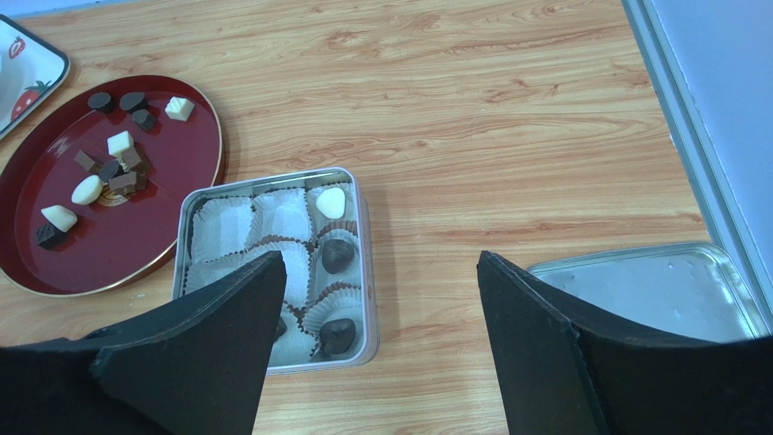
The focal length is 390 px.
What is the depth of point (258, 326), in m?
0.119
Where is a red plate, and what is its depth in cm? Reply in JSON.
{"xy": [136, 236], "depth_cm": 45.1}
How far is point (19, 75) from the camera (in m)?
0.595
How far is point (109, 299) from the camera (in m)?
0.428
